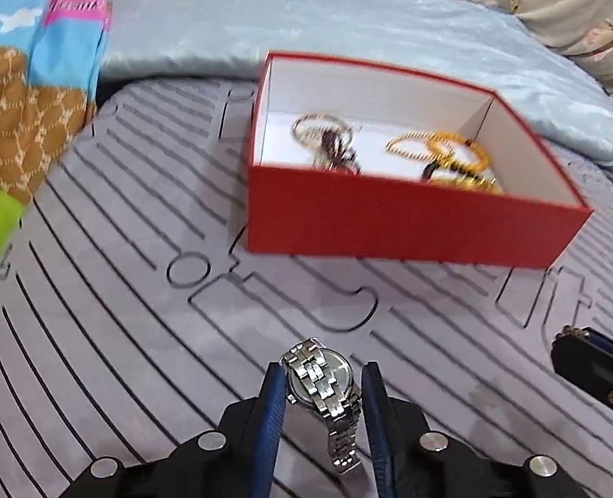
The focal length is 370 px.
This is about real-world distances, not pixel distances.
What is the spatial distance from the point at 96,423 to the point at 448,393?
181 mm

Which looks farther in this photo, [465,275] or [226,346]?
[465,275]

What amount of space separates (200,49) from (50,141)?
0.190 m

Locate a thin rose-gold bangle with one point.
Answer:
[321,124]

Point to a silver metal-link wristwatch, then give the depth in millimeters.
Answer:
(324,390), 117 millimeters

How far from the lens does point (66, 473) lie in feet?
0.392

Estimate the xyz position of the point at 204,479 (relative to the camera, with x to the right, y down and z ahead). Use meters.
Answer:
(-0.022, 0.048, 0.063)

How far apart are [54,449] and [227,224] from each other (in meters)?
0.169

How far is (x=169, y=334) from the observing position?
0.177 metres

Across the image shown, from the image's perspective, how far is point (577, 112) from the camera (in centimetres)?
46.3

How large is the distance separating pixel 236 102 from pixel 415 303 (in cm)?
26.2

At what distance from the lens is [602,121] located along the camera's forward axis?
49.7 cm

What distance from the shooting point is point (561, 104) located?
1.520 feet

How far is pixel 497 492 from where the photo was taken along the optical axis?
0.187ft

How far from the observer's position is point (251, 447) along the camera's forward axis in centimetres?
7.4

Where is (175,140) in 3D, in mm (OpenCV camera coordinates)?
(-112, -93, 288)

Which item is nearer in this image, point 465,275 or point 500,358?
point 500,358

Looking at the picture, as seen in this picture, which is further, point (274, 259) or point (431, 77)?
point (431, 77)

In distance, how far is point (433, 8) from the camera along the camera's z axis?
765mm
